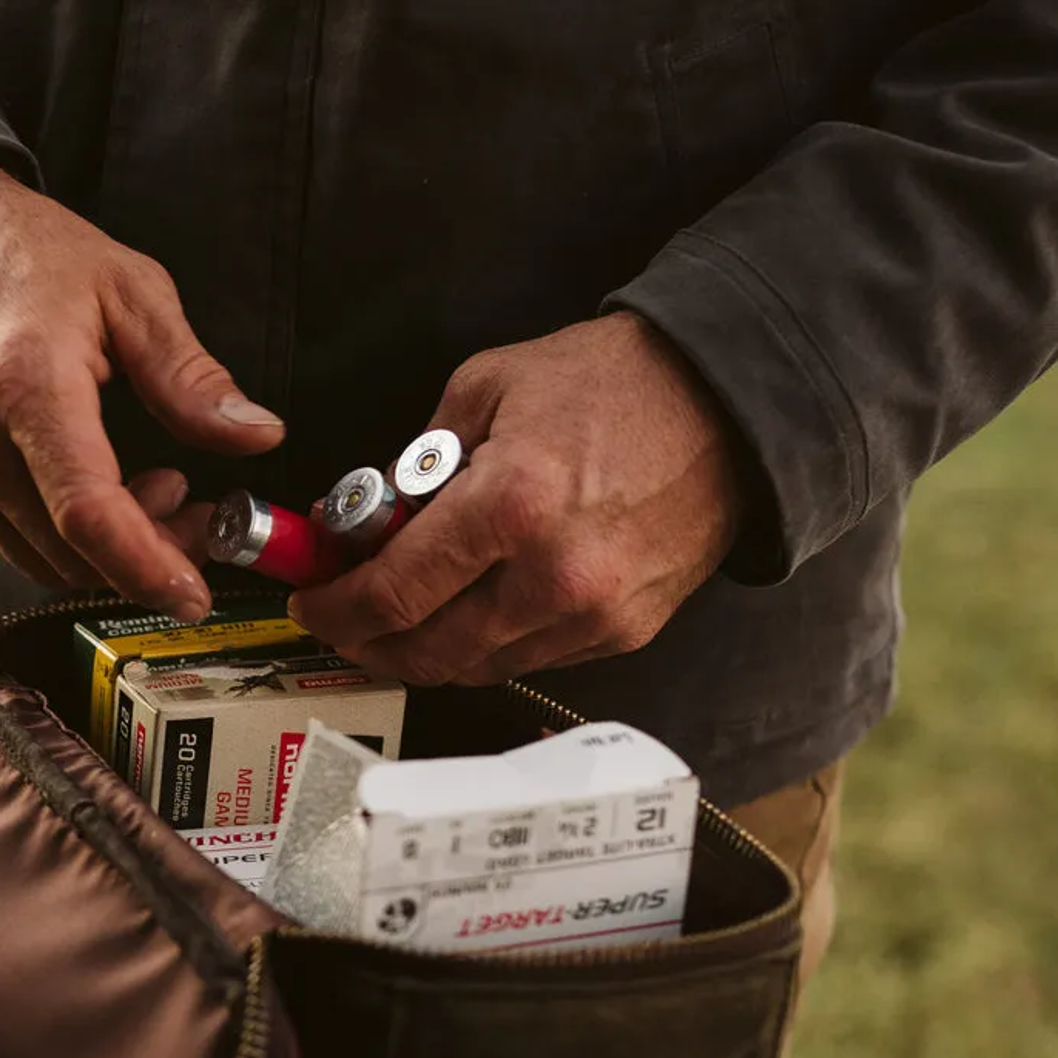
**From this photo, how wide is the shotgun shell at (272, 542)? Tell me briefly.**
About 0.9 inches.

